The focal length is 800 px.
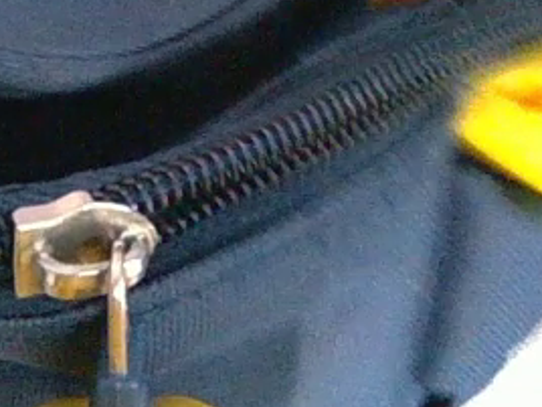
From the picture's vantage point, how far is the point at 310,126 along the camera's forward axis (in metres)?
0.103

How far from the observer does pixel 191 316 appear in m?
0.103

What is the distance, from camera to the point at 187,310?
10.2 cm

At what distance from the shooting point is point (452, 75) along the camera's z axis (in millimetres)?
118

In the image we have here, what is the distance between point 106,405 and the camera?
0.075m

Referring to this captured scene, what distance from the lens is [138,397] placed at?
7.6cm
